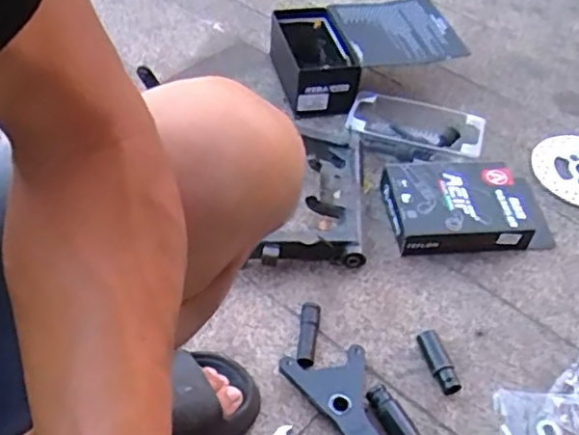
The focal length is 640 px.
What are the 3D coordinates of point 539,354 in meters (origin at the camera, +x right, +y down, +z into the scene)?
(0.301, 0.164, 0.758)

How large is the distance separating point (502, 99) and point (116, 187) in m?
0.943

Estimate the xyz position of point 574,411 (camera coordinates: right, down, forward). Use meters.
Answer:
(0.318, 0.216, 0.701)

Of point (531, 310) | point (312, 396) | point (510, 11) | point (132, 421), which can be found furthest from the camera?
point (510, 11)

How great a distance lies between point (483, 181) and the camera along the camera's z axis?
90.6cm

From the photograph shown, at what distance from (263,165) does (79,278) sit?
131 millimetres

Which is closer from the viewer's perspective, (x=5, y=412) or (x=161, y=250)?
(x=161, y=250)

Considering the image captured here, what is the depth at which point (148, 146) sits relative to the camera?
12.11 inches

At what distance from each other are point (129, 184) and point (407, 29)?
0.897 meters

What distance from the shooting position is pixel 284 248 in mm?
813

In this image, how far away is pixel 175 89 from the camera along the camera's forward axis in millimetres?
380

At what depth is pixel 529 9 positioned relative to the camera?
133.3cm

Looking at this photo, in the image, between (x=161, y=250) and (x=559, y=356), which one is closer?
(x=161, y=250)

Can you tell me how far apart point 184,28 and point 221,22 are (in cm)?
6.8

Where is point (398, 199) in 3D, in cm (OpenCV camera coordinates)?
(15.1, -2.5, 88.7)

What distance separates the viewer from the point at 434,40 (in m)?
1.077

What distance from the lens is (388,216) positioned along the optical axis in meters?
0.891

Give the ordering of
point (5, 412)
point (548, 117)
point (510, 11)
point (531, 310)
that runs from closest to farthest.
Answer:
1. point (5, 412)
2. point (531, 310)
3. point (548, 117)
4. point (510, 11)

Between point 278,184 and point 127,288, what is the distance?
0.123 metres

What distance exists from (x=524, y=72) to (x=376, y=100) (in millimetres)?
333

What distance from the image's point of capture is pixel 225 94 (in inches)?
15.22

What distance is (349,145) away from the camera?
3.094 ft

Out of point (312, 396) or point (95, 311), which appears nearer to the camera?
point (95, 311)
